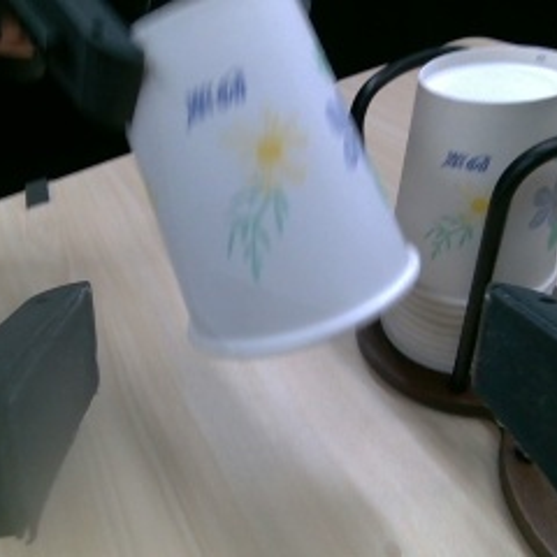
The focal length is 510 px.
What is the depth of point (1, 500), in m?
0.065
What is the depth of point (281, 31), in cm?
11.5
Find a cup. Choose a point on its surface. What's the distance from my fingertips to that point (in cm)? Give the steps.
Where the fingertips would meet: at (280, 307), depth ≈ 11.2 cm
Cup: at (293, 258), depth ≈ 11.5 cm
Forward = object depth - fingertip depth = 11.5 - 11.2 = 0.3 cm
Right of the fingertips ≈ 0.3 cm
Down from the fingertips ≈ -1.1 cm
Total distance = √(forward² + right² + down²) = √(0.3² + 0.3² + (-1.1)²) = 1.2 cm
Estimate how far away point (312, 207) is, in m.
0.114
